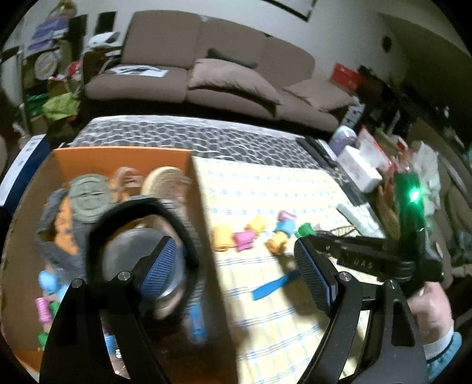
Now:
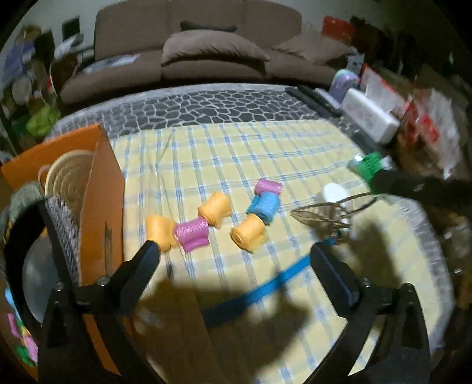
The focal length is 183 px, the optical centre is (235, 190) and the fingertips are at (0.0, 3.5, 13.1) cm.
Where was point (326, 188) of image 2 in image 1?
[322, 221]
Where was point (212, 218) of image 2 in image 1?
[255, 232]
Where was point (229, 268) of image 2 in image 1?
[266, 264]
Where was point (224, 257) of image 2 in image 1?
[263, 257]
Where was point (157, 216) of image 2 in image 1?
[223, 225]
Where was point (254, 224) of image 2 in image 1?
[283, 238]
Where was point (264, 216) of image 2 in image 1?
[287, 234]
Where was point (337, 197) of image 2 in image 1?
[329, 228]
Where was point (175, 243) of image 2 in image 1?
[232, 245]
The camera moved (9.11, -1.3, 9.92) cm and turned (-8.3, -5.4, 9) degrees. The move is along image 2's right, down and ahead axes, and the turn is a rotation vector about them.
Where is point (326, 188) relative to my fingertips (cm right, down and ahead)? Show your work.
Same point in image 1: (322, 221)
Lens distortion: too large to triangulate
Depth ≈ 21.9 cm
Right of the camera ≈ 12.0 cm
Down from the camera ≈ -0.3 cm
Offset = (right, down, depth) - fingertips = (12.0, -0.3, 21.9) - (0.0, 3.5, 13.1) = (12.0, -3.8, 8.8) cm
Between the fingers? no
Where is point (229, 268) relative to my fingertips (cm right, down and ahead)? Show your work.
Same point in image 1: (266, 264)
Lens distortion: too large to triangulate
Depth ≈ 16.9 cm
Right of the camera ≈ -0.6 cm
Down from the camera ≈ 7.6 cm
Offset = (right, down, depth) - fingertips = (-0.6, 7.6, 16.9) - (0.0, 3.5, 13.1) = (-0.6, 4.1, 3.8) cm
Between the fingers? no
